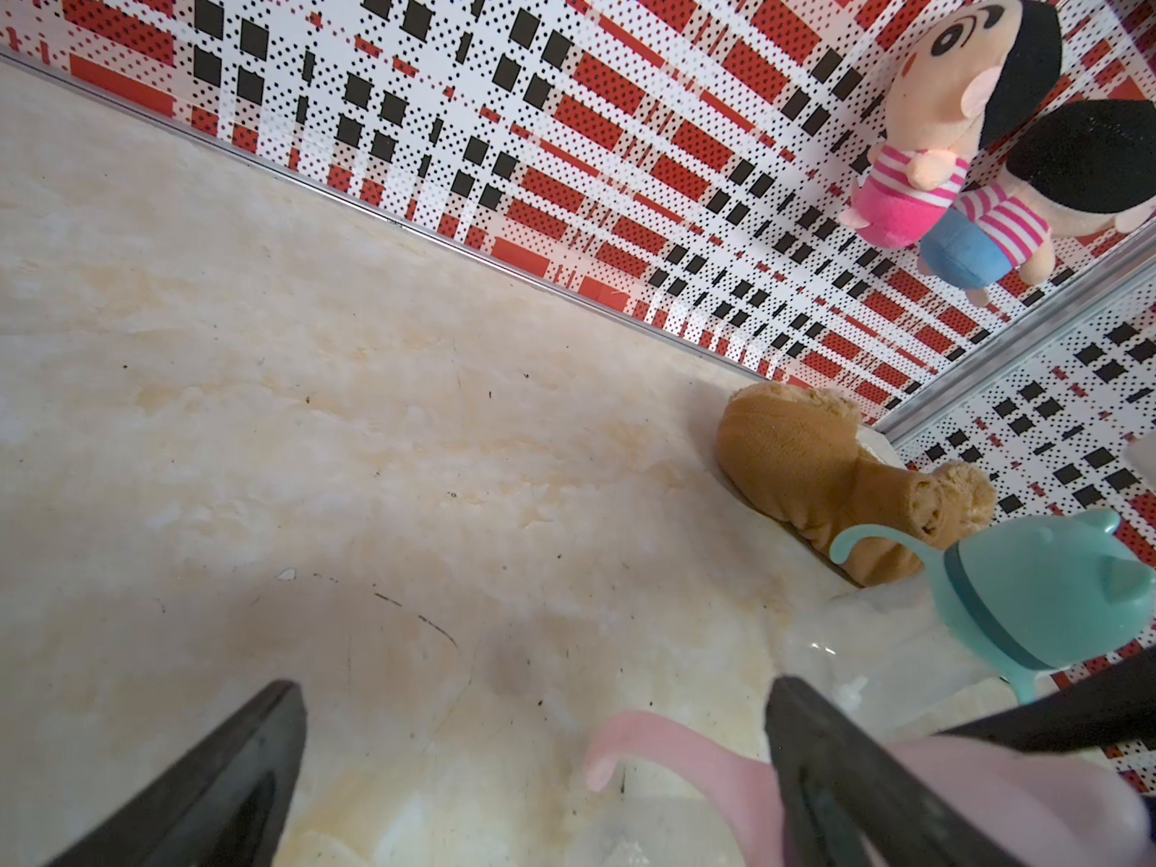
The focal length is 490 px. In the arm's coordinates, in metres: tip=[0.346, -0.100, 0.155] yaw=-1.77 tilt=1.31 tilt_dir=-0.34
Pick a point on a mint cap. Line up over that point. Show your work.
Mint cap: at (1048, 594)
Spot straight below the gripper: (358, 831)
Error right in the picture ≈ 0.278 m
Error up in the picture ≈ 0.085 m
Picture right, in the arm's axes = (cos(yaw), sin(yaw)) = (cos(-1.77), sin(-1.77)) = (-0.198, -0.980)
Picture up, in the arm's axes = (-sin(yaw), cos(yaw)) = (0.980, -0.198)
Move = error right × picture right + error up × picture up = 0.278 × (-0.198, -0.980) + 0.085 × (0.980, -0.198) = (0.028, -0.289) m
Goal = tip + move = (0.346, -0.100) + (0.028, -0.289) = (0.374, -0.389) m
Distance to move = √(0.028² + (-0.289)²) = 0.290 m
Lined up before the move (within 0.02 m)? 0.290 ≥ 0.02, so no
